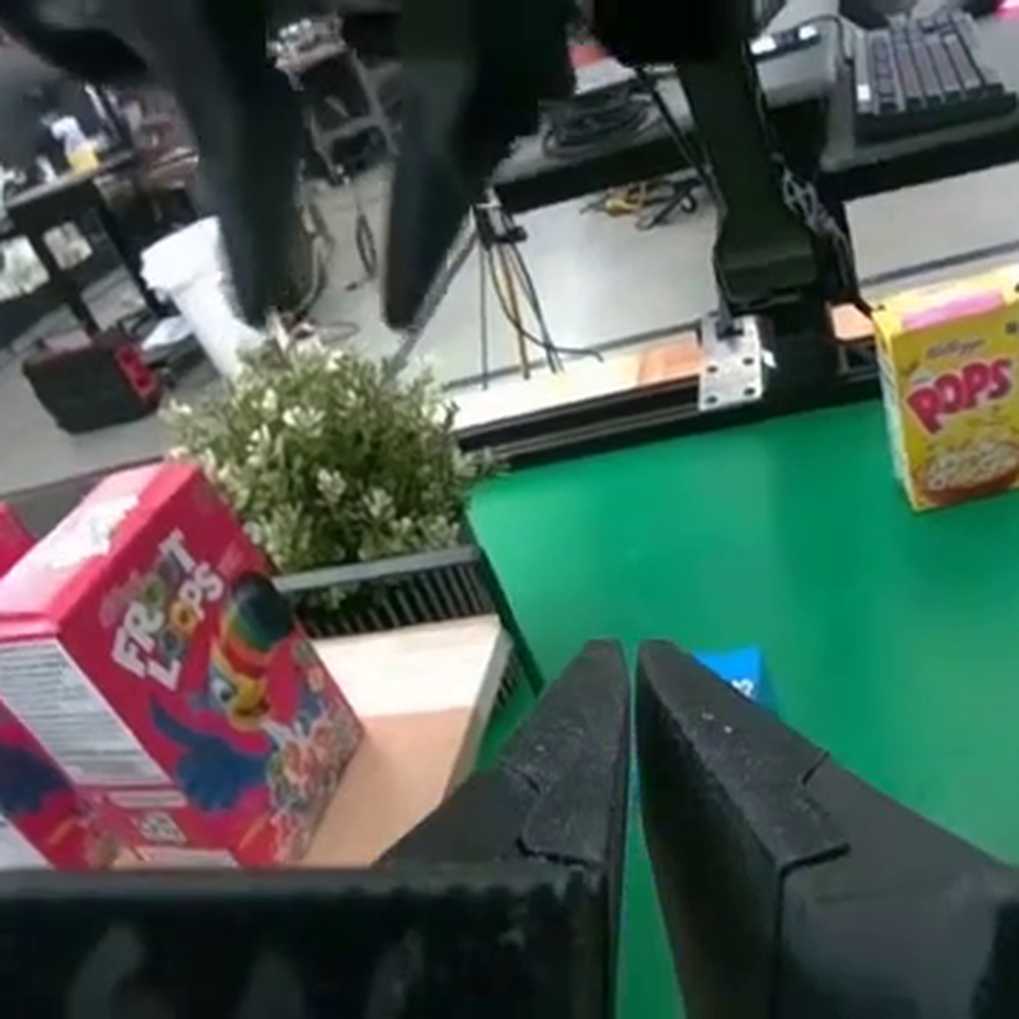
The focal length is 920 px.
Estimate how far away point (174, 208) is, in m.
4.38
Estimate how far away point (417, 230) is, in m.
0.20
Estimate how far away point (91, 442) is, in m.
3.83
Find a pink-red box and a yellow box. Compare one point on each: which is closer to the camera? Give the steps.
Pink-red box: at (137, 646), depth: about 25.5 cm
Yellow box: at (949, 326), depth: about 50.1 cm
Comparison: 25.5 < 50.1
Closer to the camera: pink-red box
